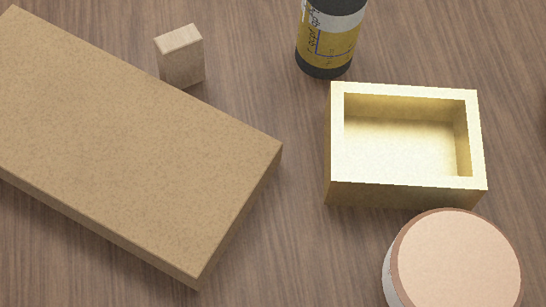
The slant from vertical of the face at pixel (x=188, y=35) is 90°.
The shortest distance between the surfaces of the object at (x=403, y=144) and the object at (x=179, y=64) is 93 millimetres.
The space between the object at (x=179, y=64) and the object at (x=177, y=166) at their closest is 6 millimetres.
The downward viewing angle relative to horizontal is 62°.
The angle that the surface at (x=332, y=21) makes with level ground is 90°.
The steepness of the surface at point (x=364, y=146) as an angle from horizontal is 0°.
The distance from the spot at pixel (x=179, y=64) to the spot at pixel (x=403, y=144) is 171 millimetres.
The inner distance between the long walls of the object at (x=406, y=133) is 60 millimetres.
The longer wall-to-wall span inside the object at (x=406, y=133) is 85 millimetres.
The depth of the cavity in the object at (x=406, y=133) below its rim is 31 millimetres.
